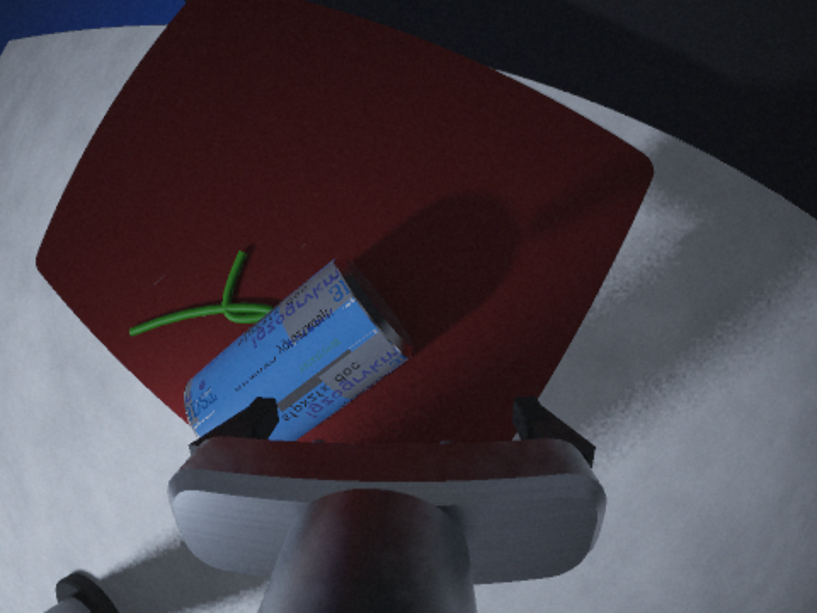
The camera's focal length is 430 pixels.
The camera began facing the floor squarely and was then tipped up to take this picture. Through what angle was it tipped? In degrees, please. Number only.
7

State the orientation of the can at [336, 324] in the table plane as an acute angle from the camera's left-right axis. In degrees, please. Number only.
37

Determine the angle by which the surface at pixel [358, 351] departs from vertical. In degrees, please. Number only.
59

